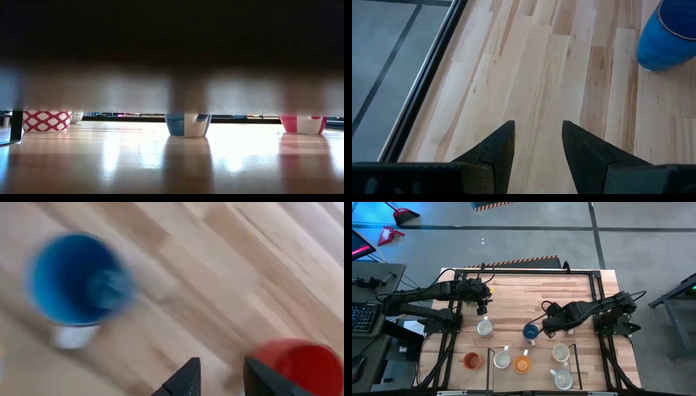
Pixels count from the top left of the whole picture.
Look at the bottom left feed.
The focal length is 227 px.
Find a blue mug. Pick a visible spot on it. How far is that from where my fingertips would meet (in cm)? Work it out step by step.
Where the fingertips would meet: pixel (224, 366), depth ≈ 10.9 cm
Blue mug: pixel (76, 279), depth ≈ 26.3 cm
Forward = object depth − fingertip depth = 26.3 − 10.9 = 15.4 cm
Right of the fingertips ≈ -15.8 cm
Down from the fingertips ≈ -7.6 cm
Distance = √(forward² + right² + down²) = √(15.4² + (-15.8)² + (-7.6)²) = 23.3 cm
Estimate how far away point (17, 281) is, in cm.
29.7
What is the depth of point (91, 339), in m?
0.31
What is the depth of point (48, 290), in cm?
21.8
